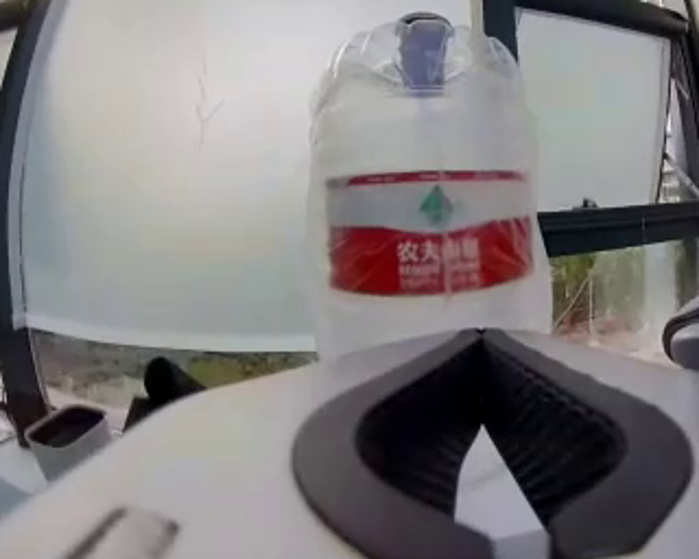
Does the camera see point (x=573, y=319) at a greater distance than point (x=665, y=226)? yes
Please tell me the depth of point (x=265, y=269) as seen from the camera. Use centimetres. 99.1 cm
am i right that point (x=444, y=210) is further from camera than point (x=555, y=151) no
Depth of point (x=647, y=348) from the viewer? Use centimetres. 101.3 cm
Estimate the distance from the camera to point (x=636, y=182). Use centimetres. 86.0 cm
